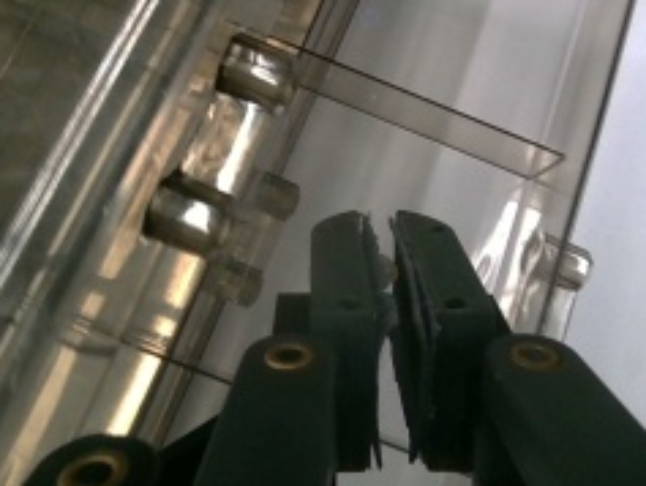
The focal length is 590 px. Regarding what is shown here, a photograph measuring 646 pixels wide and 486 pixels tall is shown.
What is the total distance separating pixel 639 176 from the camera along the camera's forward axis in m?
0.185

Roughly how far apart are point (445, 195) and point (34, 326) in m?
0.132

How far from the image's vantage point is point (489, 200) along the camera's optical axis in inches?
7.04

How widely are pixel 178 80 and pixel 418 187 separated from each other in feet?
0.358

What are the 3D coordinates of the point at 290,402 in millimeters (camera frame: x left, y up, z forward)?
(3, -17, 63)

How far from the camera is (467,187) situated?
179 millimetres

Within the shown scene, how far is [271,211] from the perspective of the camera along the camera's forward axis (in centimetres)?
16.4

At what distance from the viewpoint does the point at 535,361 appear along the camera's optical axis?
0.228 feet

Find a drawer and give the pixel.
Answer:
[426,113]

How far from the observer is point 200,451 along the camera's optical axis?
6.7 centimetres

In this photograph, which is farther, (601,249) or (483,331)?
(601,249)

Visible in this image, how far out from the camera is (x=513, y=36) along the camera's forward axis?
18.9 cm

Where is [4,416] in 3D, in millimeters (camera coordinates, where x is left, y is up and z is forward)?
(34, -18, 63)

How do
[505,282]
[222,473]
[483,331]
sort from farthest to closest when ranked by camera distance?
[505,282] → [483,331] → [222,473]

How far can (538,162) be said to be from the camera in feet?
0.598

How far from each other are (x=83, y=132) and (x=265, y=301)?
10.0 centimetres

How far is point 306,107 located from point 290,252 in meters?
0.045

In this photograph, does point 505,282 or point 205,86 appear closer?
point 205,86
